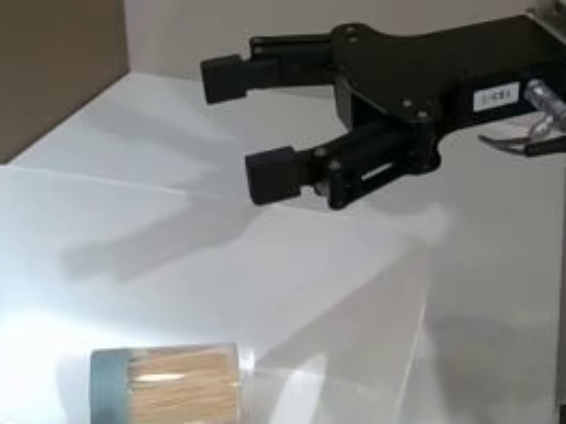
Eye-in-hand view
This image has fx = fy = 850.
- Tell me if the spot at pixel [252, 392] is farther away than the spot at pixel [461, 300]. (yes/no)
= no
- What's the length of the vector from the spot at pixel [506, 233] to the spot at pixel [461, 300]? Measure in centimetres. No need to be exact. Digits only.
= 11
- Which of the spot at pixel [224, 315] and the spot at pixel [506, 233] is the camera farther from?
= spot at pixel [506, 233]
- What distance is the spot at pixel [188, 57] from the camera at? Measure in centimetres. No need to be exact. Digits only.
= 95
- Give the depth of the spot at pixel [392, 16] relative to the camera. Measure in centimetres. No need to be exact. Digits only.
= 85
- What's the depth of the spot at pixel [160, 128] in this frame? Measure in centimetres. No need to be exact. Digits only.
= 86
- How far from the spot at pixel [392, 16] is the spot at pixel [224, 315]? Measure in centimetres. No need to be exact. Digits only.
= 43
